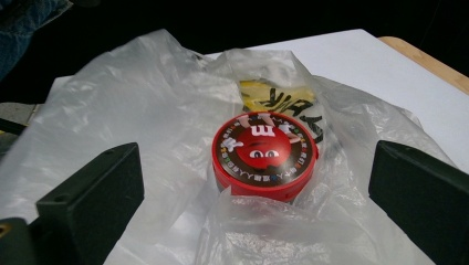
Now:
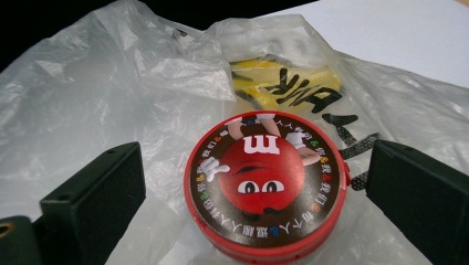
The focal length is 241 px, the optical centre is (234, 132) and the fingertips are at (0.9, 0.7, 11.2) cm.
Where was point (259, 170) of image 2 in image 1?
[262, 144]
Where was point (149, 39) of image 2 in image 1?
[178, 59]
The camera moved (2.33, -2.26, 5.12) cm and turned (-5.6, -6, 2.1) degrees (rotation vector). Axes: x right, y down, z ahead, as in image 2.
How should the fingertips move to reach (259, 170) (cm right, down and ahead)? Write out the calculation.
Same point in image 1: (262, 144)
Lens distortion: small
Without the rotation = (262, 144) rotated by (5.6, 6, -2.1) degrees = (288, 119)
Parallax in y = 119 - 170 = -51 px
Pixels from centre = 119 - 132 = -13 px
Depth = (focal length * move down - pixels from centre * move ahead) / parallax = (241 * (-2.26) - (-13) * 5.12) / (-51) = (-544.66 - (-66.56)) / (-51) = -478.1 / (-51) = 9.4 cm
Right of the camera = (x - centre x) * depth / focal length = (259 - 234) * 9.4 / 241 = 1.0 cm
Down from the camera = (y - centre y) * depth / focal length = (170 - 132) * 9.4 / 241 = 1.5 cm
Offset = (right, down, depth) - fingertips = (1.0, 1.5, 9.4) - (0.9, 0.7, 11.2) = (0.1, 0.8, -1.8) cm
If I closed now, would that point be between the fingertips? yes
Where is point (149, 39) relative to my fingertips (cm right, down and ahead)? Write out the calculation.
Same point in image 1: (178, 59)
Lens distortion: small
Without the rotation = (178, 59) rotated by (5.6, 6, -2.1) degrees = (200, 36)
Parallax in x = 200 - 149 = 51 px
Pixels from centre = 200 - 234 = -34 px
Depth = (focal length * move right - pixels from centre * move ahead) / parallax = (241 * 2.33 - (-34) * 5.12) / 51 = (561.53 - (-174.08)) / 51 = 735.61 / 51 = 14.4 cm
Right of the camera = (x - centre x) * depth / focal length = (149 - 234) * 14.4 / 241 = -5.1 cm
Down from the camera = (y - centre y) * depth / focal length = (39 - 132) * 14.4 / 241 = -5.6 cm
Offset = (right, down, depth) - fingertips = (-5.1, -5.6, 14.4) - (0.9, 0.7, 11.2) = (-6.0, -6.3, 3.2) cm
If I closed now, would that point be between the fingertips? no
